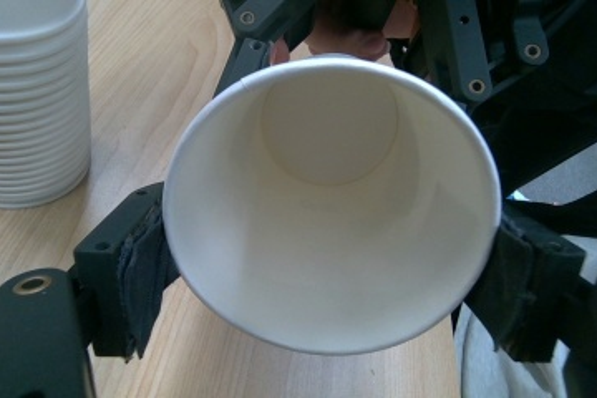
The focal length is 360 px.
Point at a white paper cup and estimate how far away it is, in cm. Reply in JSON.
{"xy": [334, 198], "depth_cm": 14.3}
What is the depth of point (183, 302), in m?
0.193
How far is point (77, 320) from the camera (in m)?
0.059
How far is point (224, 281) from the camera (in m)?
0.091
